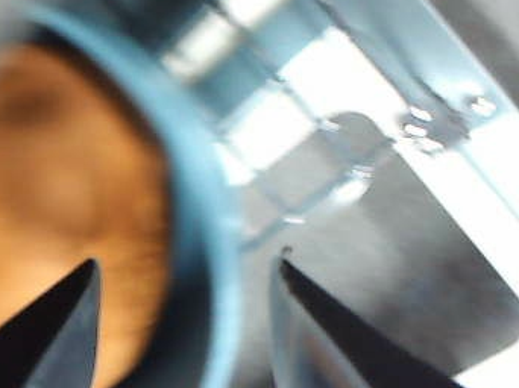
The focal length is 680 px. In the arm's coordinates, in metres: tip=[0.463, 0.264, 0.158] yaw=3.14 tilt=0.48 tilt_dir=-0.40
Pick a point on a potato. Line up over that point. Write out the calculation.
Potato: pixel (37, 214)
Spot straight below the gripper: (199, 269)
Gap right in the picture: about -0.035 m
Gap up in the picture: about 0.007 m
Picture right, in the arm's axes = (cos(yaw), sin(yaw)) = (cos(3.14), sin(3.14)) = (-1.000, 0.002)
Picture up, in the arm's axes = (-sin(yaw), cos(yaw)) = (-0.002, -1.000)
Move = gap right * picture right + gap up * picture up = -0.035 * (-1.000, 0.002) + 0.007 * (-0.002, -1.000) = (0.035, -0.007) m
Goal = tip + move = (0.463, 0.264) + (0.035, -0.007) = (0.498, 0.257) m
Distance to move = sqrt(0.035^2 + (-0.007)^2) = 0.036 m
Lined up before moving (within 0.02 m)? 0.036 >= 0.02, so no
